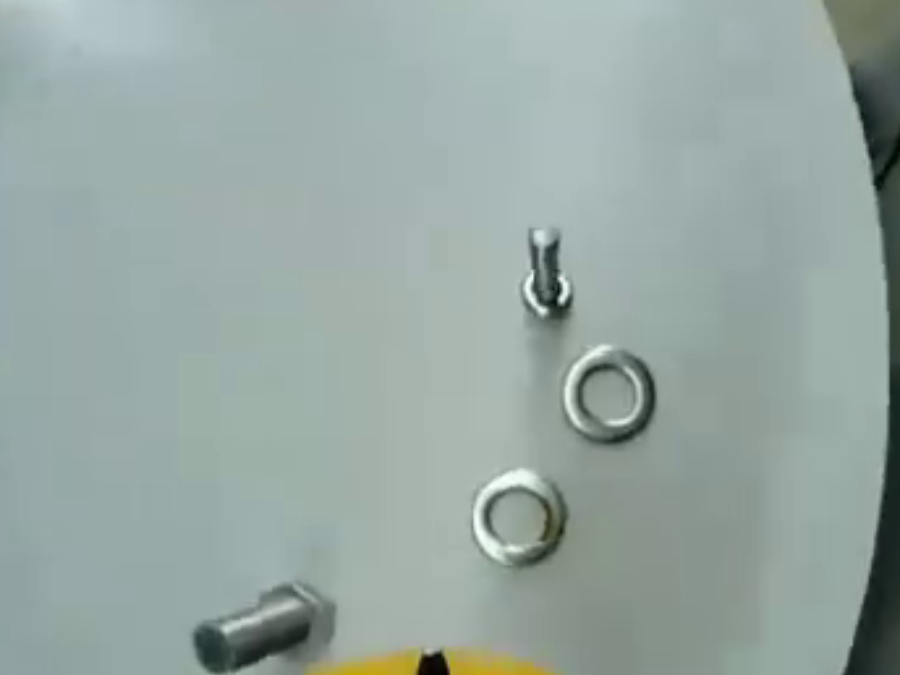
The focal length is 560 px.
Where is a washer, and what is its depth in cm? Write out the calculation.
Pixel: (605, 357)
Edges: (609, 346), (609, 440)
Size in pixels = 440 − 346 = 94 px
Physical size ≈ 3.7 cm
Distance from the camera = focal length × physical size / size in pixels = 560 × 3.7 / 94 = 22.0 cm
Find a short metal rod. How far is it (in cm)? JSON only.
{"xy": [291, 616], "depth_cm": 19.9}
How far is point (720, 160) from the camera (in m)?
0.207
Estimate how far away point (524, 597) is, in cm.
20.2
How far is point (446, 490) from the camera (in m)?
0.215
